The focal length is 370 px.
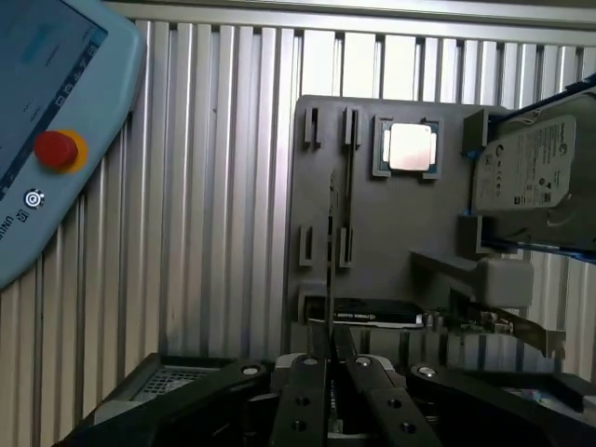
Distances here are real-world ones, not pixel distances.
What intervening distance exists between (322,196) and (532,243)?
17.5cm

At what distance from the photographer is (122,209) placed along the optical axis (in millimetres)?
353

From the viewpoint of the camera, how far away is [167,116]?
1.157 ft

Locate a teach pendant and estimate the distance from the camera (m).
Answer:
(47, 141), 0.292 m

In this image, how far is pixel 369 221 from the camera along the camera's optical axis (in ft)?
1.15

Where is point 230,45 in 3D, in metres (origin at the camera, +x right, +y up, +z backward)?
(-0.064, 0.176, -0.351)

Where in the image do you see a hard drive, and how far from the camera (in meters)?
(526, 164), 0.273 meters

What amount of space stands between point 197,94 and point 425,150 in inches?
8.70

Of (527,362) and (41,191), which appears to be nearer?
(41,191)

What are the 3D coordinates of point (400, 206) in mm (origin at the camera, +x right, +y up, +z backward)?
(99, 21, -352)

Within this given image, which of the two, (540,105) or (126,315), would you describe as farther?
(126,315)

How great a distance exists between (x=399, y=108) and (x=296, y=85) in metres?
0.10

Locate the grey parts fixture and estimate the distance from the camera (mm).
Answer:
(391,224), 352 mm

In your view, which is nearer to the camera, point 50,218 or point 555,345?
point 555,345

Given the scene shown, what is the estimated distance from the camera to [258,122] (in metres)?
0.35

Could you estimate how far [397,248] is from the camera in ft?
1.16

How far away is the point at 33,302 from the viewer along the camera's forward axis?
13.70 inches

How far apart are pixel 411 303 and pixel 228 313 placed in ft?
0.56

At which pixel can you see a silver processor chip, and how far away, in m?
[410,146], 0.336 m

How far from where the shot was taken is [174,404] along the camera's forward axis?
0.09 meters

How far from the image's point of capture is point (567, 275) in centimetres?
36.9

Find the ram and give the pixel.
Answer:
(331, 251)
